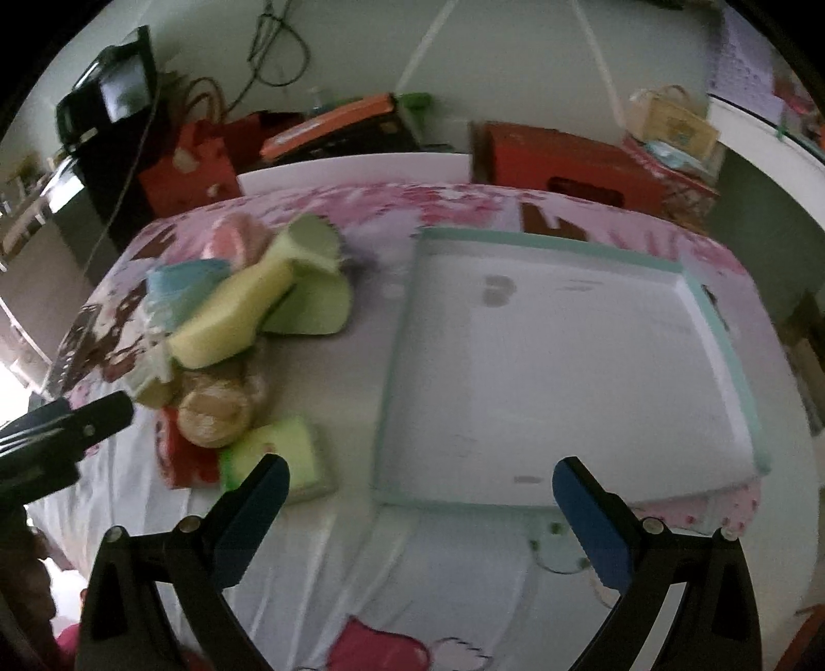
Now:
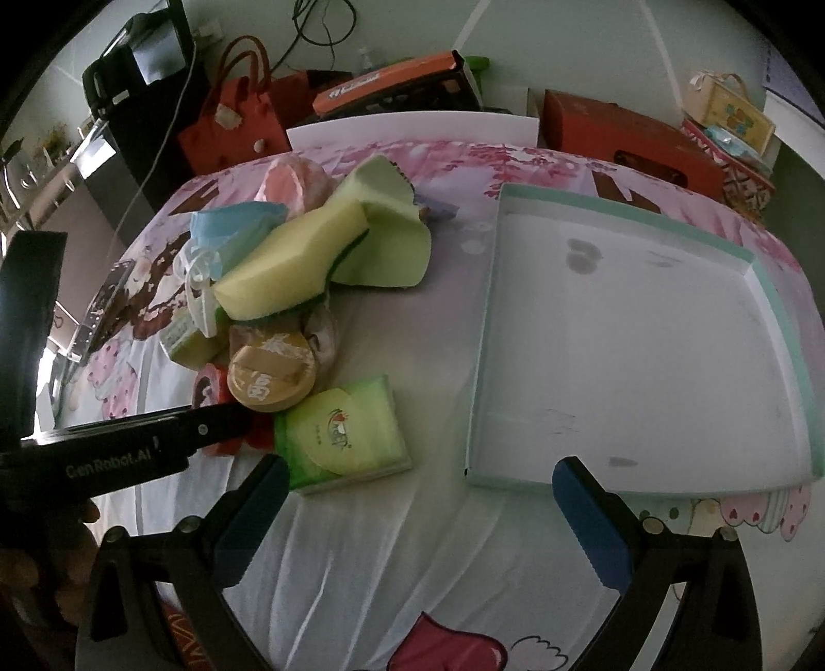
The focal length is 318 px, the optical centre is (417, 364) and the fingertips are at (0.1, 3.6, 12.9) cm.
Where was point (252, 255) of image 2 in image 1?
[199, 308]
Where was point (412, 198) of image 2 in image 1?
[336, 251]
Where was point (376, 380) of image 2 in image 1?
[297, 418]
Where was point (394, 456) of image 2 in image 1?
[314, 481]
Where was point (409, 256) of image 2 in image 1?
[332, 305]
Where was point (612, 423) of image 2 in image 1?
[516, 444]
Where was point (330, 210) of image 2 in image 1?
[264, 267]
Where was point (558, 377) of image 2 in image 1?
[465, 406]
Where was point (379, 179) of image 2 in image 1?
[307, 236]
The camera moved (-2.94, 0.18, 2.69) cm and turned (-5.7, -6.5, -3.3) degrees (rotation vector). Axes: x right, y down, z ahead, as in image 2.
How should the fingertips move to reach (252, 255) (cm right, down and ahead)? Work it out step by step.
Match in image 1: (199, 308)
Lens distortion: too large to triangulate
Estimated depth ≈ 16.8 cm
Right of the camera ≈ -10.2 cm
Down from the camera ≈ -6.7 cm
Offset = (right, down, depth) − fingertips = (-10.2, -6.7, 16.8) − (0.1, 3.6, 12.9) = (-10.3, -10.3, 3.9) cm
Would closing now pinch that exact spot? no
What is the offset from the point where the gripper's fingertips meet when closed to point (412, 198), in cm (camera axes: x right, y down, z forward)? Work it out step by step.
Match in image 1: (336, 251)
Lens distortion: too large to triangulate
Estimated depth ≈ 21.7 cm
Right of the camera ≈ -0.4 cm
Down from the camera ≈ -12.5 cm
Offset = (right, down, depth) − fingertips = (-0.4, -12.5, 21.7) − (0.1, 3.6, 12.9) = (-0.5, -16.1, 8.8) cm
Would closing now pinch that exact spot? no
